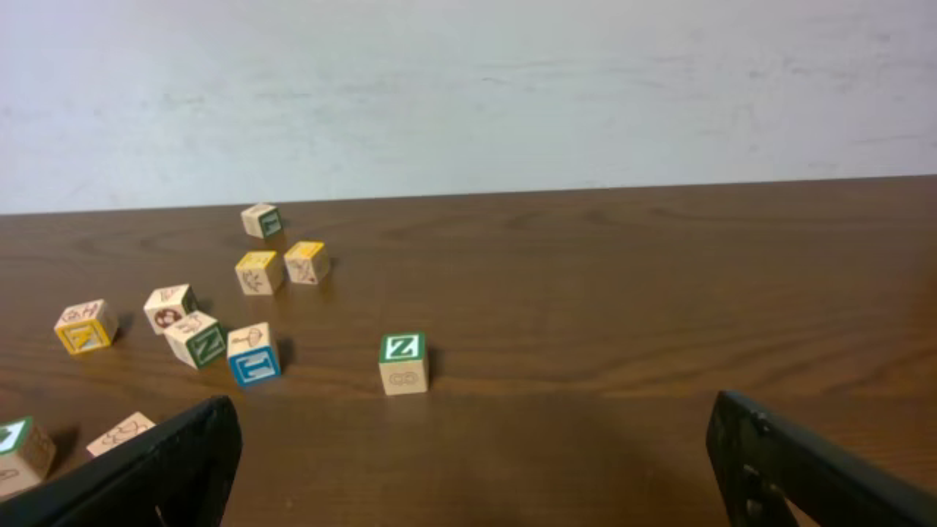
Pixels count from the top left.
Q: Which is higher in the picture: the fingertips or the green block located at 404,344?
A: the green block located at 404,344
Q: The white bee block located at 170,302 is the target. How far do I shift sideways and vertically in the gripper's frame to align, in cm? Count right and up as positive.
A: [-24.9, -12.5]
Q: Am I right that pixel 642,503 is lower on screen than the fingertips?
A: yes
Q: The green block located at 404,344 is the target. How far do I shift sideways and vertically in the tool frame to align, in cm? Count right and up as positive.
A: [-4.2, -11.8]
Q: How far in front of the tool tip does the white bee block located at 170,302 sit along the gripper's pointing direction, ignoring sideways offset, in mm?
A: 273
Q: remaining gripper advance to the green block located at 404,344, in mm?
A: 204
